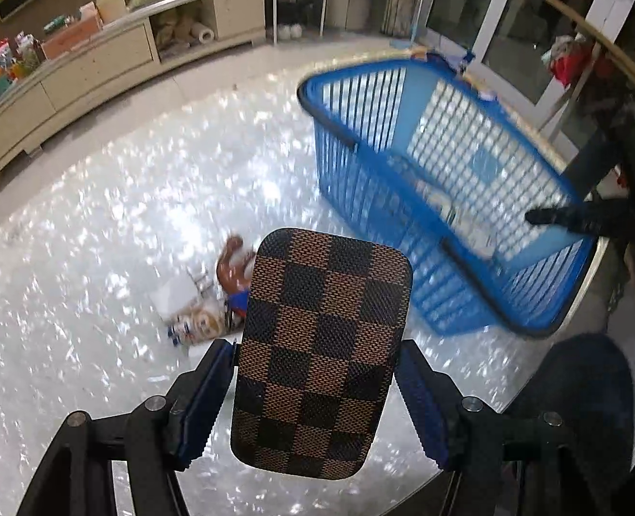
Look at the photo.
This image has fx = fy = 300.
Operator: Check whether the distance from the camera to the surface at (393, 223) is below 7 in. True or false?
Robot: False.
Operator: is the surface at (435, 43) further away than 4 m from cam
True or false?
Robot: False.
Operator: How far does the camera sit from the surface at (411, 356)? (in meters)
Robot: 0.101 m, roughly.
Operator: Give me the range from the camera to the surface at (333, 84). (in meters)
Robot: About 0.247 m from the camera.
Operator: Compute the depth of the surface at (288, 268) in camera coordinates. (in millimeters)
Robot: I'd estimate 106 mm.
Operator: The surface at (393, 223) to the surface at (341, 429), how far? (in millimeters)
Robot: My estimate is 163 mm.
